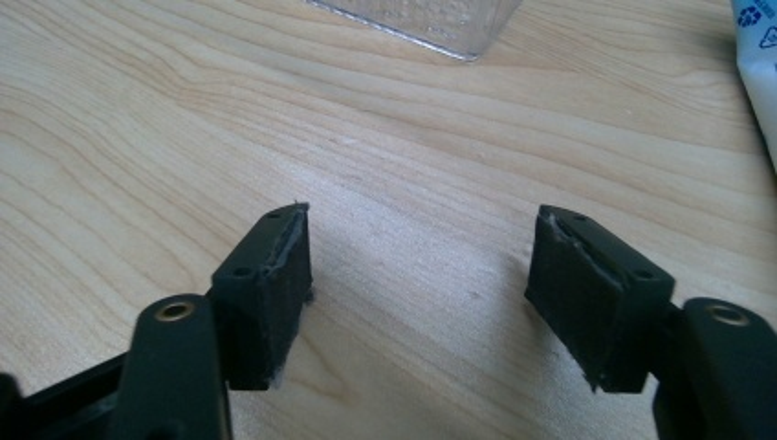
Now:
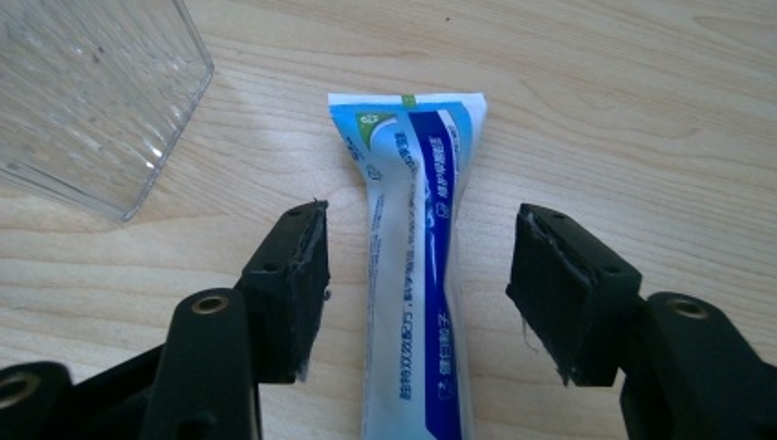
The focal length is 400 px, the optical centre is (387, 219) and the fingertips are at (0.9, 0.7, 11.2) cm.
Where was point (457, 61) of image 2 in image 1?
out of view
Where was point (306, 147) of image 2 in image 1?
[652, 34]
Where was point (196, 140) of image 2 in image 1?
[534, 13]
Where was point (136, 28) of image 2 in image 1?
out of view
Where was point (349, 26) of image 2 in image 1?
out of view
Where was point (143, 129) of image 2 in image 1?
out of view
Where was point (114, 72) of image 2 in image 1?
out of view
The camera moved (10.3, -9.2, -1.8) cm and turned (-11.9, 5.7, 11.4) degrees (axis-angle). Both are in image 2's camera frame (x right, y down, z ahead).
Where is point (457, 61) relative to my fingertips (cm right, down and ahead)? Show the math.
Same point in image 1: out of view, so can't triangulate
Depth by eye ≈ 17.7 cm
Right of the camera = (x − centre x) × depth ÷ focal length = (457 − 387) × 17.7 ÷ 400 = 3.1 cm
Down from the camera = (y − centre y) × depth ÷ focal length = (61 − 219) × 17.7 ÷ 400 = -7.0 cm
Offset = (right, down, depth) − fingertips = (3.1, -7.0, 17.7) − (0.9, 0.7, 11.2) = (2.2, -7.7, 6.5) cm
Between the fingers? no
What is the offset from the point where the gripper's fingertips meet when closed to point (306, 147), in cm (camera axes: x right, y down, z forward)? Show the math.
Same point in image 1: (652, 34)
Lens distortion: small
With the camera's turn undone = (652, 34) rotated by (11.9, -5.7, -11.4) degrees = (578, -116)
Disparity in x = 578 − 306 = 272 px
Pixels from centre = 578 − 387 = 191 px
Depth = (focal length × move right − pixels from centre × move ahead) ÷ disparity = (400 × 10.3 − 191 × (-1.8)) ÷ 272 = (4120 − (-343.8)) ÷ 272 = 4463.8 ÷ 272 = 16.4 cm
Right of the camera = (x − centre x) × depth ÷ focal length = (306 − 387) × 16.4 ÷ 400 = -3.3 cm
Down from the camera = (y − centre y) × depth ÷ focal length = (147 − 219) × 16.4 ÷ 400 = -3.0 cm
Offset = (right, down, depth) − fingertips = (-3.3, -3.0, 16.4) − (0.9, 0.7, 11.2) = (-4.2, -3.7, 5.2) cm
Between the fingers? no
